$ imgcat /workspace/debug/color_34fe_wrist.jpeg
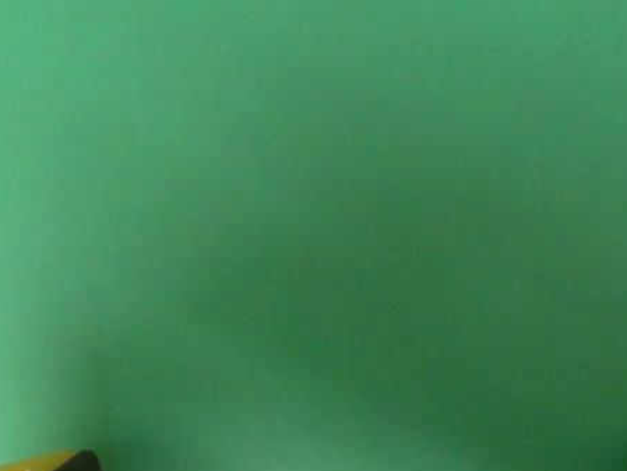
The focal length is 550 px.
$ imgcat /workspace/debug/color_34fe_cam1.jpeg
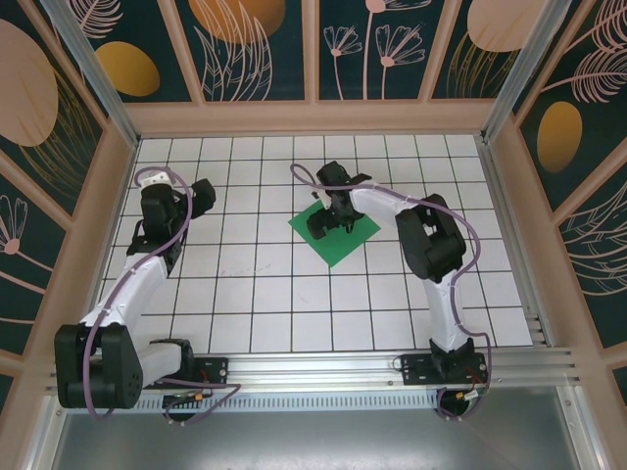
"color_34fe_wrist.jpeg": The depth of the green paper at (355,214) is 9 cm.
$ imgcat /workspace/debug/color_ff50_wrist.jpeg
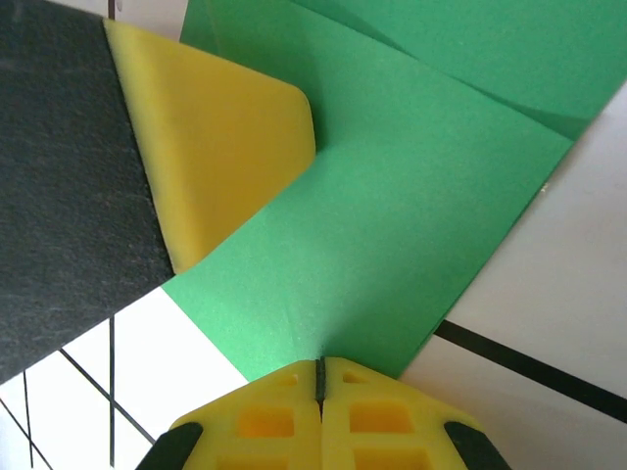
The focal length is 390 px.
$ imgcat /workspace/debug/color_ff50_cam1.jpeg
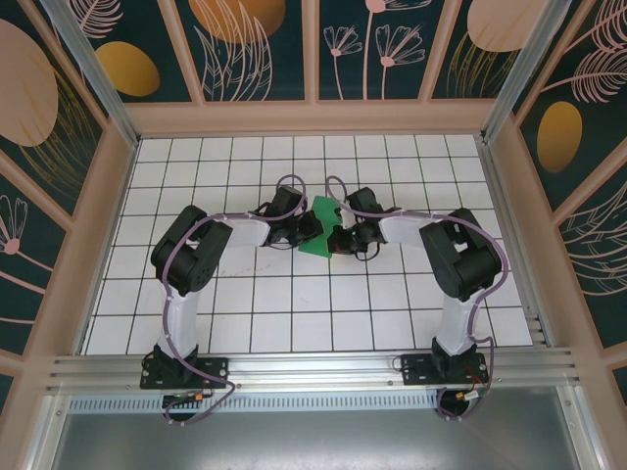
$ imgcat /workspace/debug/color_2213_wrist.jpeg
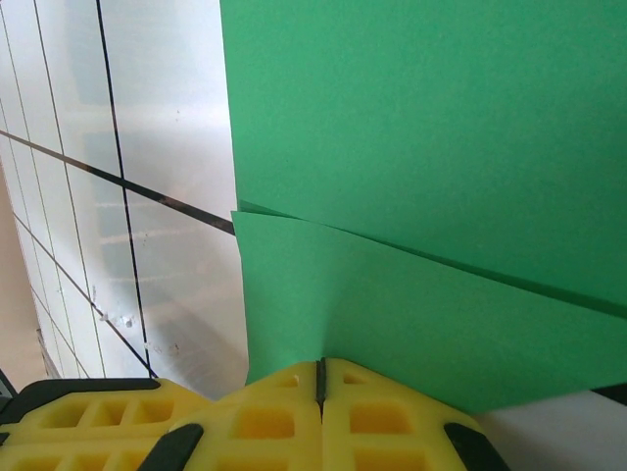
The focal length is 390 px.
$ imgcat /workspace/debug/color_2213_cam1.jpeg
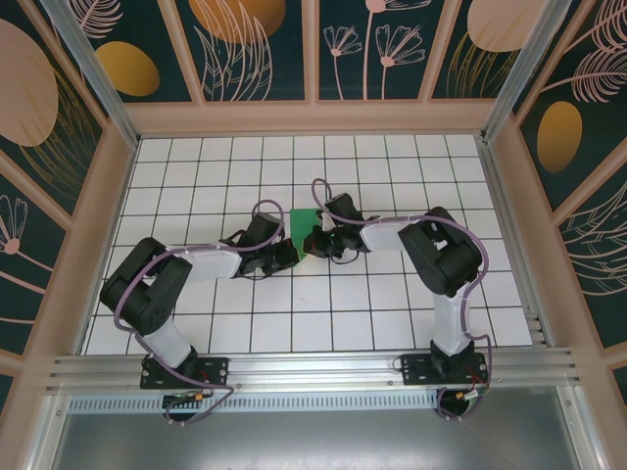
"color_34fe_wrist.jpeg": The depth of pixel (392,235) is 9 cm.
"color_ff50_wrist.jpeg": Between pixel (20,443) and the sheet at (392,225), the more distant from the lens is pixel (20,443).
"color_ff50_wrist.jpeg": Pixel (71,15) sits 5 cm from the camera.
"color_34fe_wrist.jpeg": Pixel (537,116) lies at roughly 8 cm from the camera.
